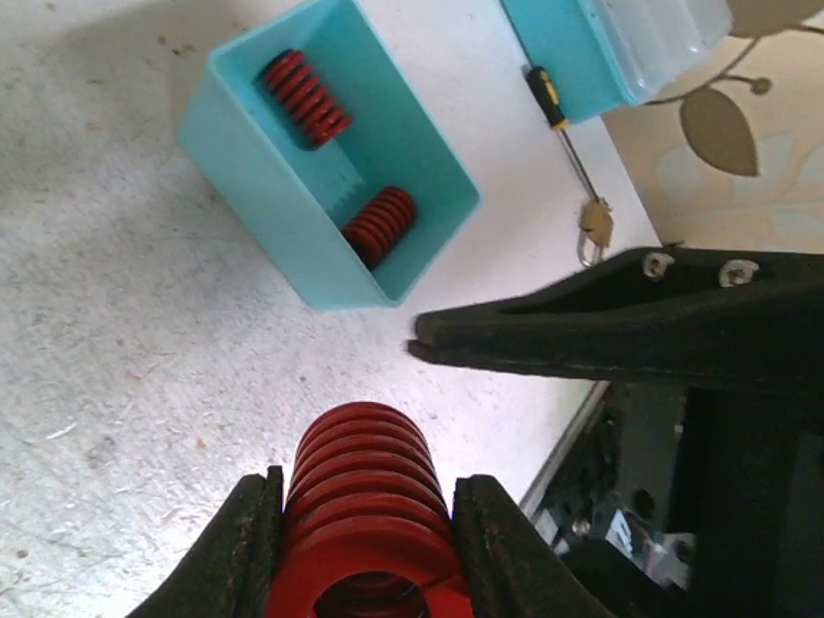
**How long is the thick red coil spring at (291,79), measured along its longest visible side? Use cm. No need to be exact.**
Approx. 5 centimeters

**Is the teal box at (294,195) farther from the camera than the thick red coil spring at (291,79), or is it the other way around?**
The thick red coil spring

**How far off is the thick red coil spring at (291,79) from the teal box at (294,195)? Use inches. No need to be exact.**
Approx. 4 inches

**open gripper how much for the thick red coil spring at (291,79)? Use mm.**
Approx. 28 millimeters

